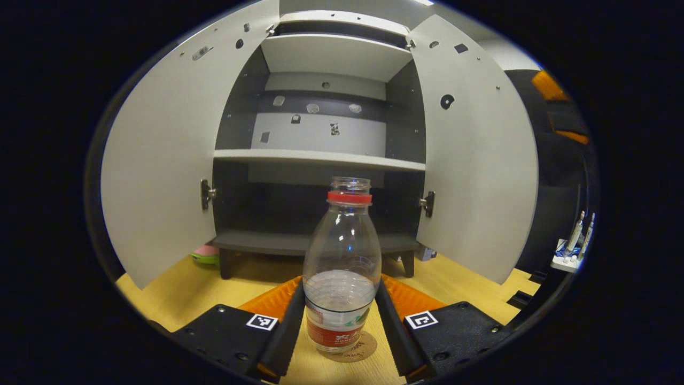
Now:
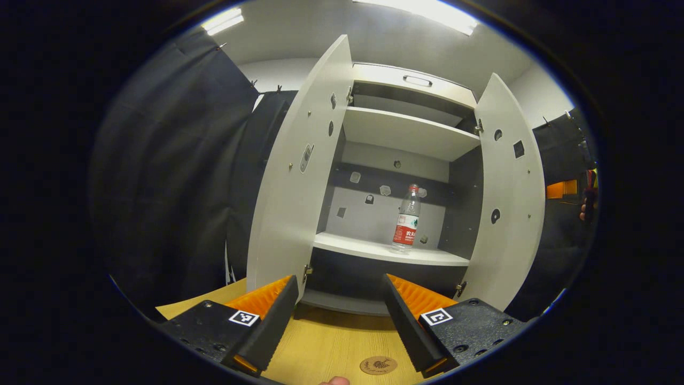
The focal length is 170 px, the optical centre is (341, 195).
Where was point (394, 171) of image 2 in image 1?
[322, 91]
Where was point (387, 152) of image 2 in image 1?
[314, 75]
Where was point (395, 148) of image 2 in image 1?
[322, 72]
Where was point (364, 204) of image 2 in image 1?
[290, 125]
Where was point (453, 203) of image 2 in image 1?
[393, 116]
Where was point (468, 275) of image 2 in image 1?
[430, 181]
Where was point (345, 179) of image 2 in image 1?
[268, 104]
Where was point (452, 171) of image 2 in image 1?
[389, 90]
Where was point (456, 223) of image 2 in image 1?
[400, 134]
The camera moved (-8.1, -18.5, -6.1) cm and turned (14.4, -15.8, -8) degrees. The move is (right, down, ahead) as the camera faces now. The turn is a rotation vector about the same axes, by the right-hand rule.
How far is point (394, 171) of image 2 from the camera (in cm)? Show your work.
Match in image 1: (322, 91)
Lens distortion: too large to triangulate
Depth: about 69.4 cm
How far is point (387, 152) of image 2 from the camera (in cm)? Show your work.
Match in image 1: (314, 75)
Lens distortion: too large to triangulate
Depth: about 70.6 cm
